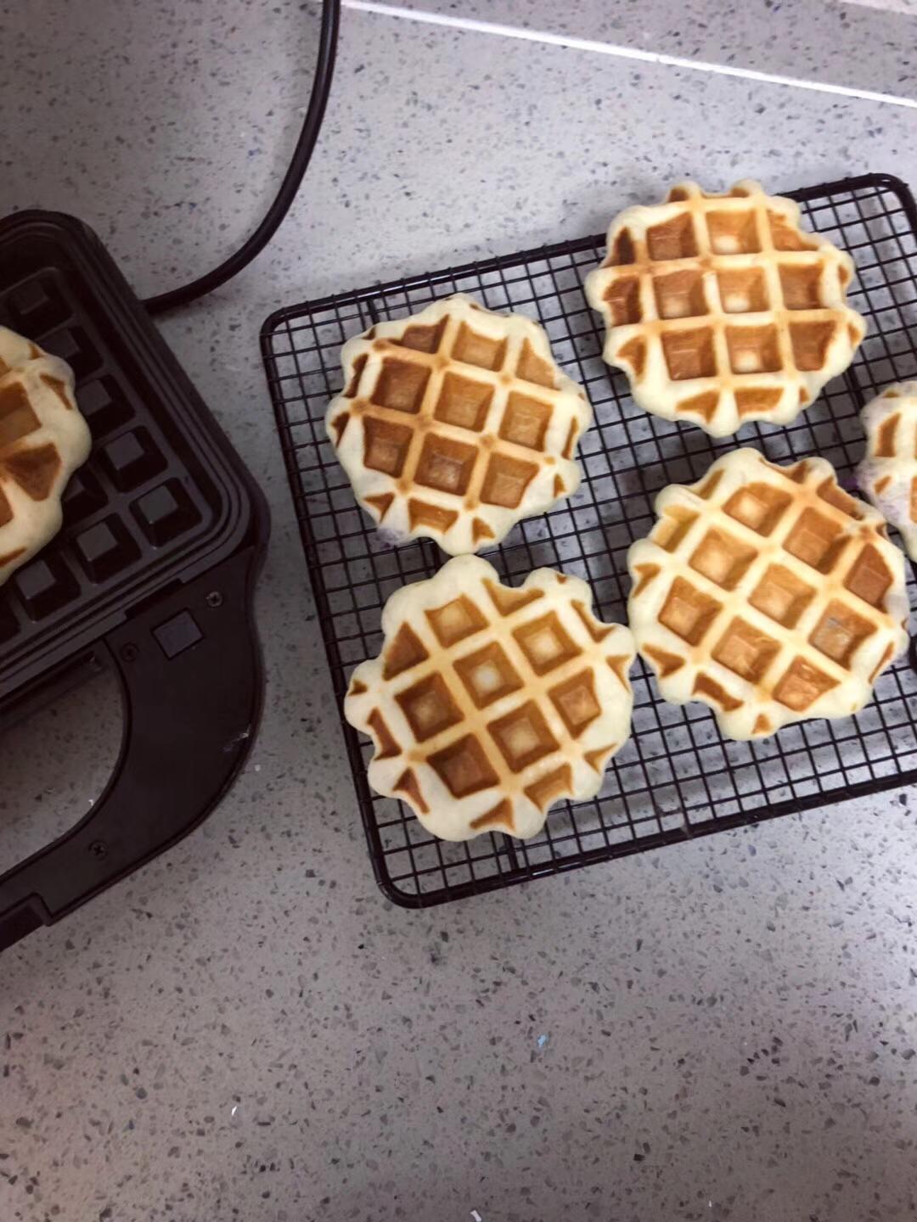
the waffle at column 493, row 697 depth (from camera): 49.6 centimeters
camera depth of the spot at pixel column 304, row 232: 56.8 centimeters
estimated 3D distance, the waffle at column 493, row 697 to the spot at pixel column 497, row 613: 2.9 centimeters
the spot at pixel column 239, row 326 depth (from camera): 56.0 centimeters
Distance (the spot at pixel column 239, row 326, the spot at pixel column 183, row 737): 17.2 centimeters
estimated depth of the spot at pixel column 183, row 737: 48.0 centimeters
